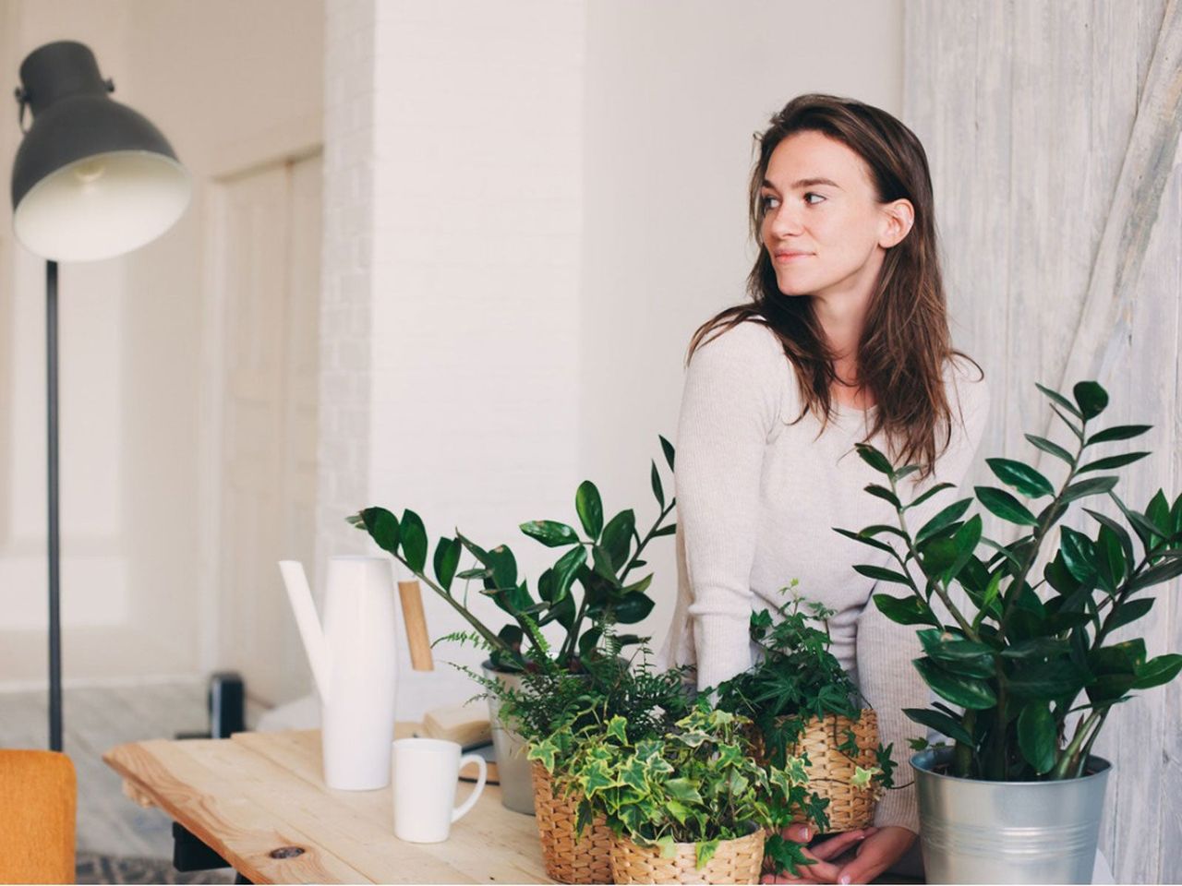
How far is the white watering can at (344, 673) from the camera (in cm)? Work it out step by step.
Edges: (334, 557), (381, 789)
Real size ~ 29.4 cm
Apparent size = sqrt((381 - 334)**2 + (789 - 557)**2) = 237 px
Focal length ~ 1450 px
Depth = focal length * real size / apparent size = 1450 * 29.4 / 237 = 179.9 cm
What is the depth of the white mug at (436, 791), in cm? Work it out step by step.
Edges: (437, 738), (437, 844)
Real size ~ 11.4 cm
Apparent size = 844 - 738 = 106 px
Depth = focal length * real size / apparent size = 1450 * 11.4 / 106 = 155.9 cm
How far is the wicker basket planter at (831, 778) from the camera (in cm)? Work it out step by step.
Edges: (836, 716), (836, 833)
Real size ~ 11.4 cm
Apparent size = 833 - 716 = 117 px
Depth = focal length * real size / apparent size = 1450 * 11.4 / 117 = 141.3 cm
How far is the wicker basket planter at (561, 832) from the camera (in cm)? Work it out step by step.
Edges: (541, 763), (551, 880)
Real size ~ 11.6 cm
Apparent size = sqrt((551 - 541)**2 + (880 - 763)**2) = 117 px
Depth = focal length * real size / apparent size = 1450 * 11.6 / 117 = 143.8 cm
